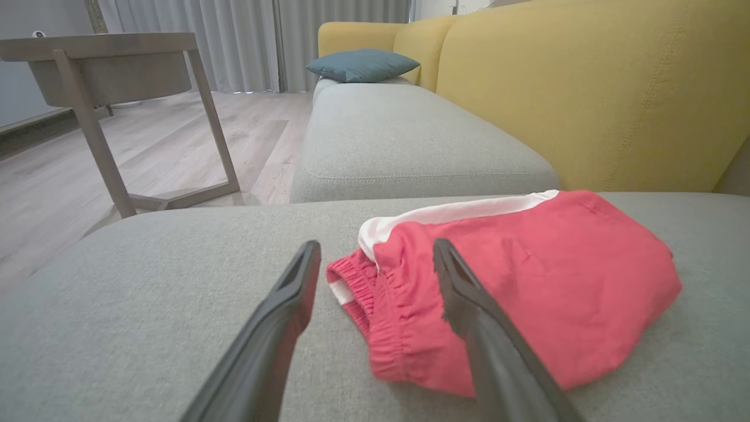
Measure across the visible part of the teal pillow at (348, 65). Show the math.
Real size: about 63.3 cm
Edges: (307, 65), (418, 65)
Apparent size = 418 - 307 = 111 px
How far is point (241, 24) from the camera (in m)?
2.943
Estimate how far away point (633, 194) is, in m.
0.420
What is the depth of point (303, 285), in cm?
8.5
